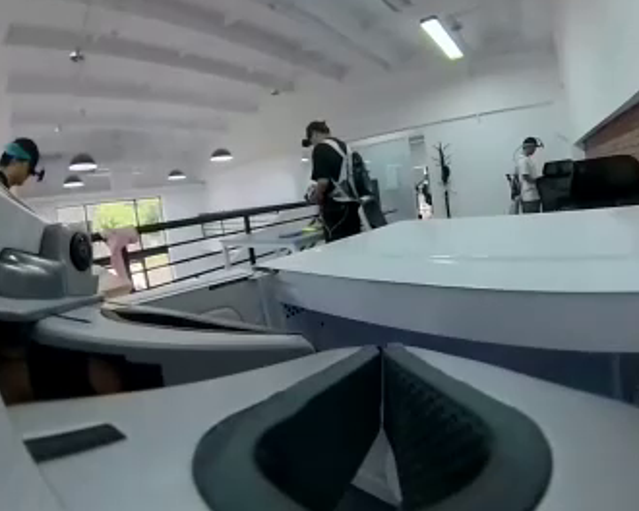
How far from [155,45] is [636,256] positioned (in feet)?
16.161

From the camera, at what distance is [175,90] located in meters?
4.406

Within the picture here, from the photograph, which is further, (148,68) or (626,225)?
(148,68)

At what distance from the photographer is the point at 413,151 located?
14.487ft

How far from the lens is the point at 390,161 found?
4.680 m

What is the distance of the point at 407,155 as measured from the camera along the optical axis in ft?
14.709

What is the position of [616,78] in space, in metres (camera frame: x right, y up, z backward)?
(1.708, 0.989, -0.945)

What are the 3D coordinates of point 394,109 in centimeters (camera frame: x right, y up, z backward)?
(120.8, 247.7, -442.9)

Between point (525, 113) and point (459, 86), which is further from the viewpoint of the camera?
point (459, 86)

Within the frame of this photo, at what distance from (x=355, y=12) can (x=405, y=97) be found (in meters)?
1.761

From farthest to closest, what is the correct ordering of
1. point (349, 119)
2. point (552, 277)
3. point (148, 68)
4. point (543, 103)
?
point (349, 119), point (148, 68), point (543, 103), point (552, 277)

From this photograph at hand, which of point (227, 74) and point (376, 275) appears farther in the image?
point (227, 74)

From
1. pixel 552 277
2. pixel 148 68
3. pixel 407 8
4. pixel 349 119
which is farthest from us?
pixel 349 119

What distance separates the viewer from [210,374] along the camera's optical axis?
9.6 cm

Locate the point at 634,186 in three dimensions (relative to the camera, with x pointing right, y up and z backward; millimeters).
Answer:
(1245, 224, -731)

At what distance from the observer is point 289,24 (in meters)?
3.199

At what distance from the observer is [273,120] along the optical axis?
5.306 meters

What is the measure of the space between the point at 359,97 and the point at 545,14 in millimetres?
3319

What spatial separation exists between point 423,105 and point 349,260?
4.873 m

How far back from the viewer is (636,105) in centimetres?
96.1

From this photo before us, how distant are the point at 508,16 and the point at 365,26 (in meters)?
1.948

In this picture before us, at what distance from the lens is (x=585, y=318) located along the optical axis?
0.097m

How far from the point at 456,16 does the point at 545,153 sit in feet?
7.592
